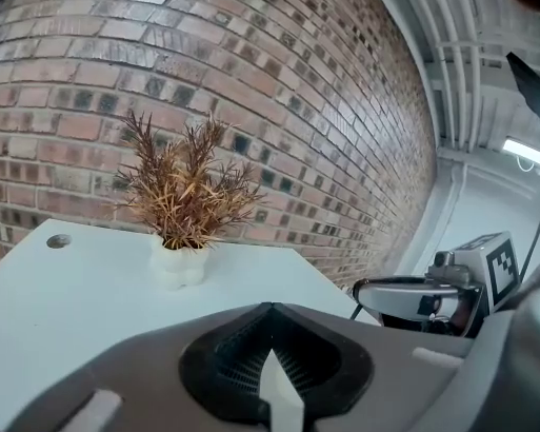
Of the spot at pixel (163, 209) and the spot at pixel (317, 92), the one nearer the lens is the spot at pixel (163, 209).
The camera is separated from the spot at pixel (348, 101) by 53 cm.
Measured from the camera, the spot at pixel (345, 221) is 80 cm away.
